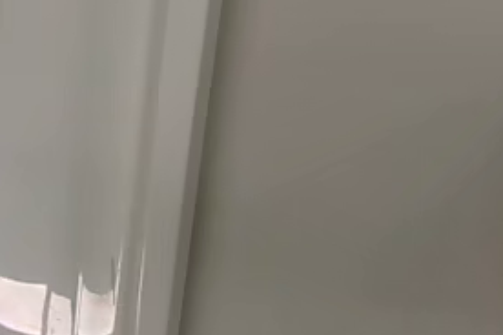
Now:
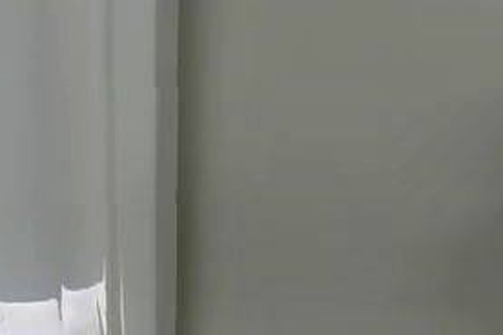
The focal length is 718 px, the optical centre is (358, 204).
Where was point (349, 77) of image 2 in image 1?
[359, 72]
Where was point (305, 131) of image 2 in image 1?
[315, 118]
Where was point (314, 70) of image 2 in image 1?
[329, 63]
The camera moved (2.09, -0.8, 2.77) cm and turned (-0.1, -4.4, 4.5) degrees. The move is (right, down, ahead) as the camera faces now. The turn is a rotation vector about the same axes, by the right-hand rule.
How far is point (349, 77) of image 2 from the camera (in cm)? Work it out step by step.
In image 1: (359, 72)
Lens distortion: small
With the camera's turn undone = (359, 72) rotated by (0.1, 4.4, -4.5) degrees = (404, 69)
Shift in x = 404 - 349 = 55 px
Pixels from centre = 404 - 358 = 46 px
Depth = (focal length * move right - pixels from centre * move ahead) / shift = (718 * 2.09 - 46 * 2.77) / 55 = (1500.62 - 127.42) / 55 = 1373.2 / 55 = 25.0 cm
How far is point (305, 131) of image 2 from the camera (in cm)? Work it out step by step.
In image 1: (315, 118)
Lens distortion: small
With the camera's turn undone = (315, 118) rotated by (0.1, 4.4, -4.5) degrees = (363, 118)
Shift in x = 363 - 305 = 58 px
Pixels from centre = 363 - 358 = 5 px
Depth = (focal length * move right - pixels from centre * move ahead) / shift = (718 * 2.09 - 5 * 2.77) / 58 = (1500.62 - 13.85) / 58 = 1486.77 / 58 = 25.6 cm
